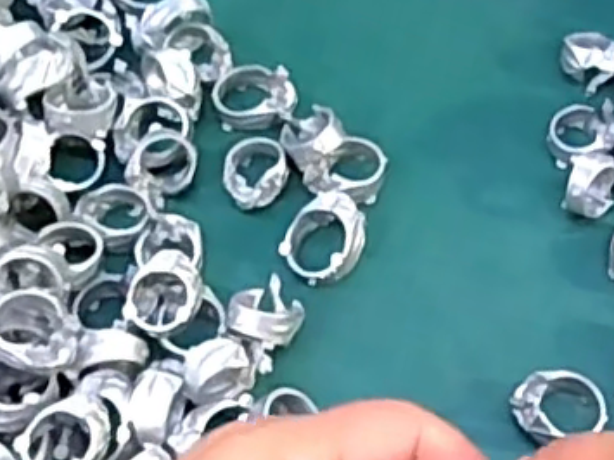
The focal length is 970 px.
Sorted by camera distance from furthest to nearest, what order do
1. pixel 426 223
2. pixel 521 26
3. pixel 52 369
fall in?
pixel 521 26
pixel 426 223
pixel 52 369

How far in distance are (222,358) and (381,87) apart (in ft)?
0.450

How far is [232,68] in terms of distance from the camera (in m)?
0.391

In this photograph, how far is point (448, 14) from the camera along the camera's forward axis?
16.37 inches

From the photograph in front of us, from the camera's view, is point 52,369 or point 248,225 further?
point 248,225

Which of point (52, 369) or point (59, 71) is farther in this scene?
point (59, 71)

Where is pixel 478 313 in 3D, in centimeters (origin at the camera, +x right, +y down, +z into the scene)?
(6.0, 3.0, 33.8)

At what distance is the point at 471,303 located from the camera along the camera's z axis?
13.41 inches

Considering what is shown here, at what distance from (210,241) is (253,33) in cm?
9.9

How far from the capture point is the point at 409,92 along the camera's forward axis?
391 mm

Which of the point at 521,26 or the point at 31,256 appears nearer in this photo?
the point at 31,256

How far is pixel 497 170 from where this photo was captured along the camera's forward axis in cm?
36.8

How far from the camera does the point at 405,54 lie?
40.3 centimetres

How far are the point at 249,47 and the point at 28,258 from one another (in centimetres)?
13.0

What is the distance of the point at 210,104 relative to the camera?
38.5 centimetres

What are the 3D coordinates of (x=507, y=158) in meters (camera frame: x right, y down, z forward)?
(0.078, -0.028, 0.371)

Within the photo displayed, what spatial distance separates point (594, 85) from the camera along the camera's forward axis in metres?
0.380

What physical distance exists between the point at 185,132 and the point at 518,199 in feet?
0.415

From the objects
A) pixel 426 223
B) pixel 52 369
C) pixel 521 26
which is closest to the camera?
pixel 52 369

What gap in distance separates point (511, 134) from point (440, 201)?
0.043 m

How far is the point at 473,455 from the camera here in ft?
0.751

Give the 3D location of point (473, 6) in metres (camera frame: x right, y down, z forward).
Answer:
(0.073, -0.098, 0.417)

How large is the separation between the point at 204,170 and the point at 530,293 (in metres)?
0.131
